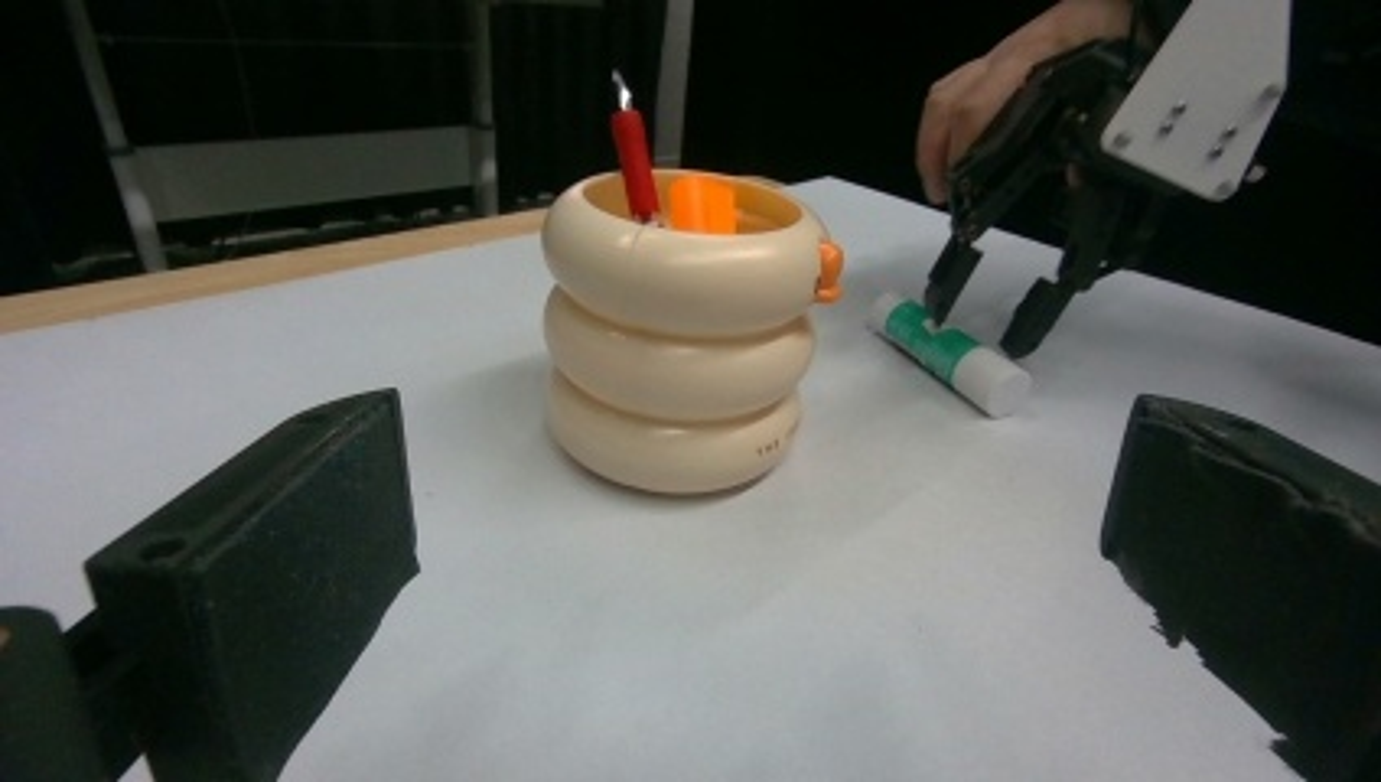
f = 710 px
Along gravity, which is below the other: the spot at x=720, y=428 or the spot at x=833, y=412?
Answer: the spot at x=833, y=412
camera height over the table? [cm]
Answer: 16.7 cm
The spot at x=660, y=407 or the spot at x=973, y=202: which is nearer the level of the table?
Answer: the spot at x=660, y=407
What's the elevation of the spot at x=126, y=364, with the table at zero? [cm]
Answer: 0.0 cm
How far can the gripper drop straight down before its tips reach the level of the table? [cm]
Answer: 10.4 cm
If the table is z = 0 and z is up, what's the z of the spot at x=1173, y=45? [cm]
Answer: 16.5 cm
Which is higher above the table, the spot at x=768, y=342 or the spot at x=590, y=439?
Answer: the spot at x=768, y=342
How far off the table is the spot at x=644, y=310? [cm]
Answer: 7.6 cm
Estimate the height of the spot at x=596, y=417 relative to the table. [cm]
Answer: 3.0 cm
